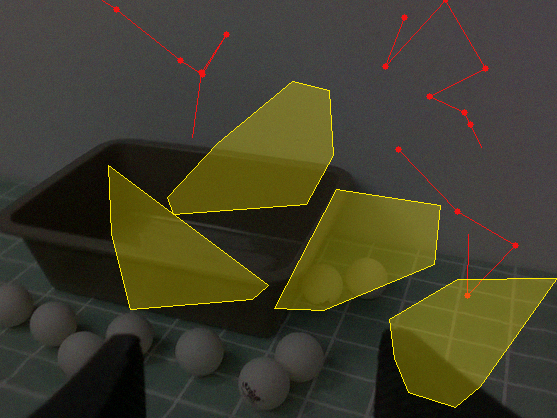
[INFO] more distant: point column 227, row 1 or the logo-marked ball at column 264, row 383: point column 227, row 1
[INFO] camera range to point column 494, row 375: 0.538 m
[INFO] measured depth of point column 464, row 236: 0.685 m
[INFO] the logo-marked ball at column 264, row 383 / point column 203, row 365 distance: 0.064 m
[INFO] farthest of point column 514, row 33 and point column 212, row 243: point column 212, row 243
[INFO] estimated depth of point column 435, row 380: 0.096 m
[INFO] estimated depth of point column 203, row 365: 0.518 m
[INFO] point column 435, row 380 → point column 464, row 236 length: 0.615 m
